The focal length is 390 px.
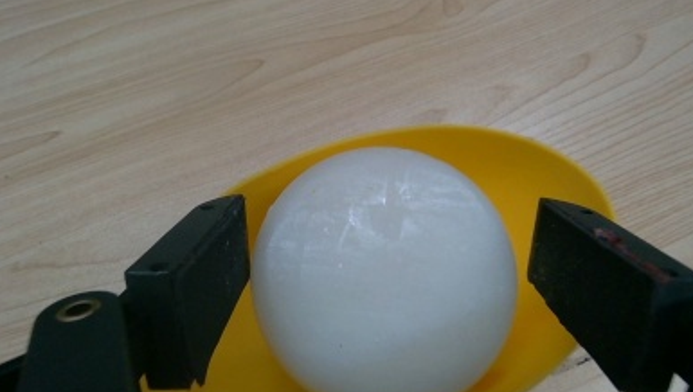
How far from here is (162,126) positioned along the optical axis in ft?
0.589

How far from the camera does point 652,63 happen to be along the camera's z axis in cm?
19.3

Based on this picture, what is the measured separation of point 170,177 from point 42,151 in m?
0.061

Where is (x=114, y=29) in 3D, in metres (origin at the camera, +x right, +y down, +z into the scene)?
(-0.121, -0.087, 0.204)

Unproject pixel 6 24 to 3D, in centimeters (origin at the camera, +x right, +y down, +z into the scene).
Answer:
(-17.7, -9.0, 20.5)

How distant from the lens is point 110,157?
17.4 cm

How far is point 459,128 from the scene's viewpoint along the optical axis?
0.113 m

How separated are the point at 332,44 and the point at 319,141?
5.7 centimetres

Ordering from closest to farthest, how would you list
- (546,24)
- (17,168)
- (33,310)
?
(33,310) < (17,168) < (546,24)

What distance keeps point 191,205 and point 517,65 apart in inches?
6.59

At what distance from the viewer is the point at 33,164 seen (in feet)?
0.565

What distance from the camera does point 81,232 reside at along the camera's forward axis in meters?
0.160

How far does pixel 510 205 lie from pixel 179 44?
17.9 centimetres

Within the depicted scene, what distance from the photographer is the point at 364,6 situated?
20.9 cm

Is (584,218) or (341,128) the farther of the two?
(341,128)

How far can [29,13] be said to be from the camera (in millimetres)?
209

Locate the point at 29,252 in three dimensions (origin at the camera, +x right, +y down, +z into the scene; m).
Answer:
(-0.127, 0.023, 0.156)

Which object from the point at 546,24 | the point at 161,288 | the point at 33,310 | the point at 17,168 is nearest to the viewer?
the point at 161,288

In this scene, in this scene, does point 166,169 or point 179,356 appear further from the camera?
point 166,169

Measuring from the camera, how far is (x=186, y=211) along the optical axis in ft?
0.534

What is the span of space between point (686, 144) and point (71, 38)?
0.303m

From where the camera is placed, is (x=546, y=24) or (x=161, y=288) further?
(x=546, y=24)

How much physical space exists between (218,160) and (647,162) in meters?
0.190
